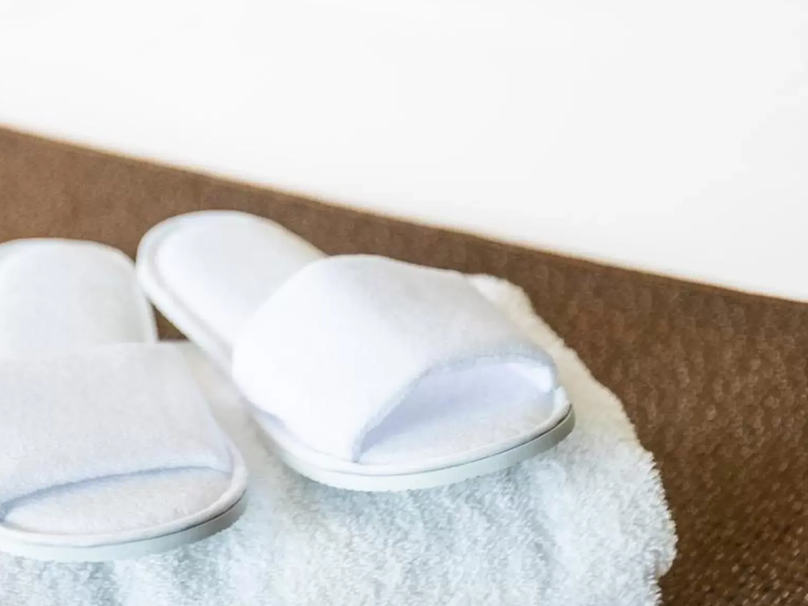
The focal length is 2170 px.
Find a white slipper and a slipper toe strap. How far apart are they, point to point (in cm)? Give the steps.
White slipper: at (357, 355), depth ≈ 87.4 cm
Slipper toe strap: at (61, 421), depth ≈ 86.2 cm
Difference across the image ≈ 12.1 cm
Depth difference = 87.4 - 86.2 = 1.2 cm
Total distance = sqrt(difference across the image^2 + depth difference^2) = sqrt(12.1^2 + 1.2^2) = 12.2 cm
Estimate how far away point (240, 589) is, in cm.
83.2
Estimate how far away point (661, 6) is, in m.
1.486
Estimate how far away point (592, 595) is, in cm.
84.5
